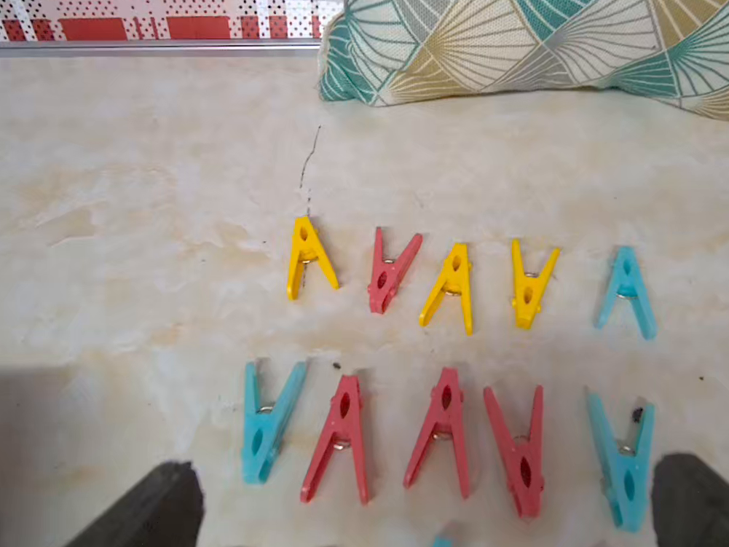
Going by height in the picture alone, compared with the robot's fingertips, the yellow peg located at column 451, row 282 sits higher.
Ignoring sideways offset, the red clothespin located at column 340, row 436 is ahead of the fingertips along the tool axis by 4.3 in.
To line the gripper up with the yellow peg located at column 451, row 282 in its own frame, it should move 0.7 in right and 2.9 in down.
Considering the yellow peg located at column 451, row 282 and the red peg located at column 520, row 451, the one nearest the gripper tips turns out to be the red peg.
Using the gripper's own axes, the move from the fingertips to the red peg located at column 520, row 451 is 1.8 in right, 4.2 in down and 3.9 in forward.
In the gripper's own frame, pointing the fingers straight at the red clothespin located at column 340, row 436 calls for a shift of 1.6 in left and 4.3 in down.
